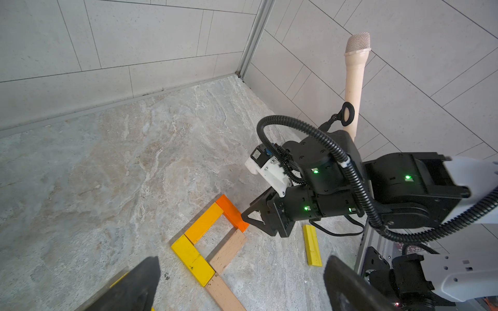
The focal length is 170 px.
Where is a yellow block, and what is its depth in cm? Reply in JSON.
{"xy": [184, 248], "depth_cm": 32.3}
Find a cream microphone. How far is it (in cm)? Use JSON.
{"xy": [358, 49], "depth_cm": 36.4}
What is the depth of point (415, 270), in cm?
36.0
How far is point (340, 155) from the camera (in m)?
0.189
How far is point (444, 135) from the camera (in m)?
0.465
